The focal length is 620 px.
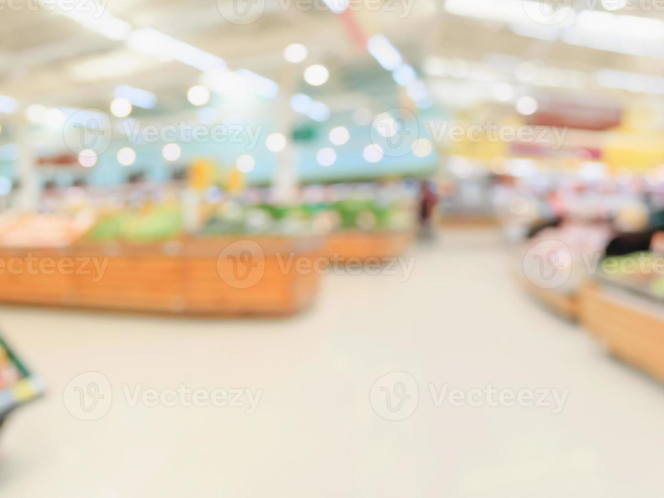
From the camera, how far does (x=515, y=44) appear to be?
1133 cm

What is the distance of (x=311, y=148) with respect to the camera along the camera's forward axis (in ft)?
66.2

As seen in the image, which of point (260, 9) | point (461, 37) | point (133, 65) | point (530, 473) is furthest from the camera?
point (133, 65)

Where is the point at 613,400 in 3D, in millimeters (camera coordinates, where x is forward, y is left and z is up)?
(3295, -1592, -859)

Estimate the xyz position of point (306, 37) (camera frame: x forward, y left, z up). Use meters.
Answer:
(10.99, 0.37, 3.65)

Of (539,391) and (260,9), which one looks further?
(260,9)

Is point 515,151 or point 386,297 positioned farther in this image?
point 515,151

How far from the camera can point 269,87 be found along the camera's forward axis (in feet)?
47.6

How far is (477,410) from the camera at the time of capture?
327 centimetres

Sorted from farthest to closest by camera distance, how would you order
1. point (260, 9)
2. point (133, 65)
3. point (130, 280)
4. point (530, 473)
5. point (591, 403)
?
point (133, 65), point (260, 9), point (130, 280), point (591, 403), point (530, 473)

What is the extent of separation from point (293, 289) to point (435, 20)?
17.0 ft

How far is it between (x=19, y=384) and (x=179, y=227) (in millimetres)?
4615

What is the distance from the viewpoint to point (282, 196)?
518 inches

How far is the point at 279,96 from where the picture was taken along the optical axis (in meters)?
13.1

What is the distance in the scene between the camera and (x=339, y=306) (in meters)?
6.62

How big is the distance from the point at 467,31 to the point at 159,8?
16.4ft

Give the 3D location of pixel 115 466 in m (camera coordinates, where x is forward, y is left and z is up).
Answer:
(2.89, 0.91, -0.94)

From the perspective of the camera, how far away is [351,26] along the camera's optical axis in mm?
6199

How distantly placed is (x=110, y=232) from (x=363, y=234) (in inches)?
167

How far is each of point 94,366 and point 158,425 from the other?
1459 millimetres

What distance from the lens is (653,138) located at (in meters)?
15.2

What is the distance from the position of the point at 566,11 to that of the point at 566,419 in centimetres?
753

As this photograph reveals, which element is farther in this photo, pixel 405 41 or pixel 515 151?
pixel 515 151
